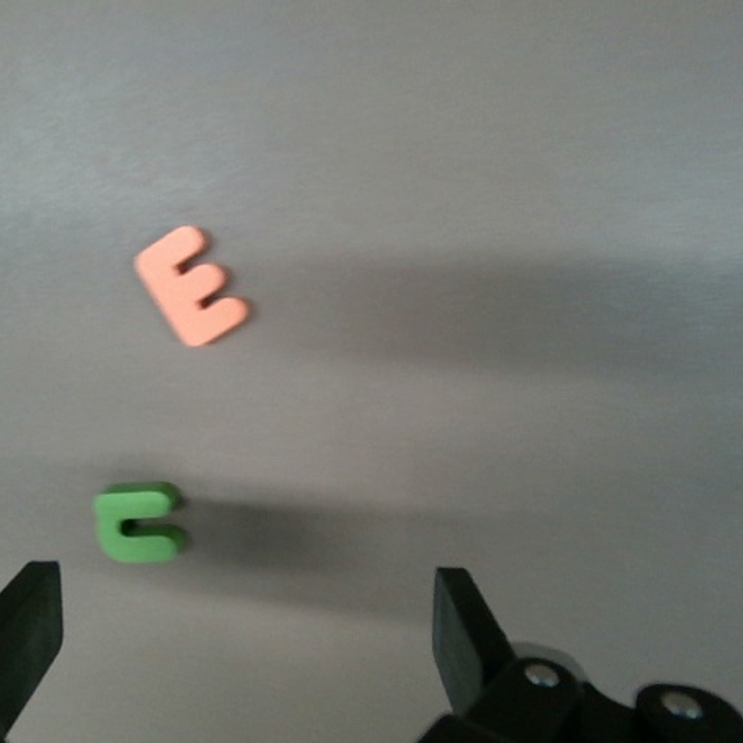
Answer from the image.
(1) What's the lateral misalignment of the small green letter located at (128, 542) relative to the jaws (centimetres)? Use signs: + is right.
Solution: -4.0
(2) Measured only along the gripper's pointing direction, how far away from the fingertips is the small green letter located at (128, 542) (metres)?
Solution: 0.035
